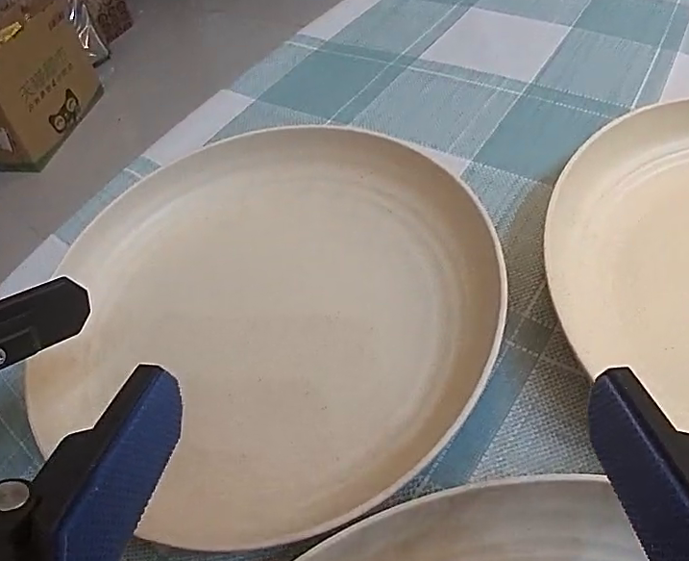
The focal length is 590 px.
Relative to the camera, the spot at (59, 68) sits at a depth of 118.8 centimeters.
The straight-line distance between the spot at (88, 452) and the spot at (137, 188) is 21.0 centimeters.
Of the spot at (595, 517) and the spot at (88, 452), the shallower in depth is the spot at (88, 452).
The spot at (21, 284) has a depth from the camera of 28.5 centimeters.
